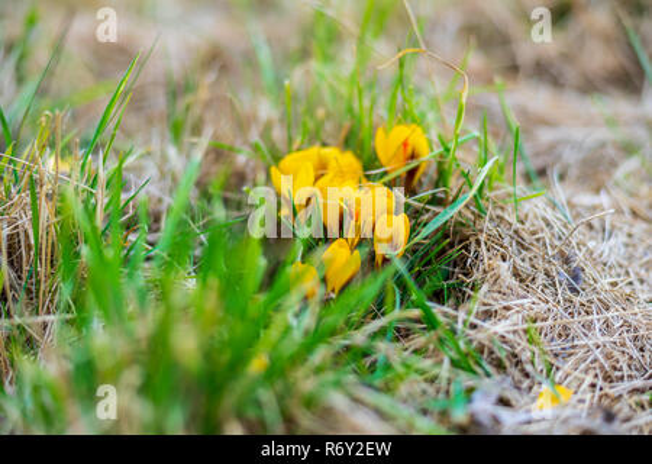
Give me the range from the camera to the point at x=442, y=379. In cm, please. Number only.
36.8
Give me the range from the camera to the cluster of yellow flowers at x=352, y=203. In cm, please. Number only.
40.3
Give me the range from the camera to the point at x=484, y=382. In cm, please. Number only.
37.0
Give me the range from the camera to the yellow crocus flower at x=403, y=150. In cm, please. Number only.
44.8
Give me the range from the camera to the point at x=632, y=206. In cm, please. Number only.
53.0
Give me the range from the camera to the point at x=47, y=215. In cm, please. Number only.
40.7
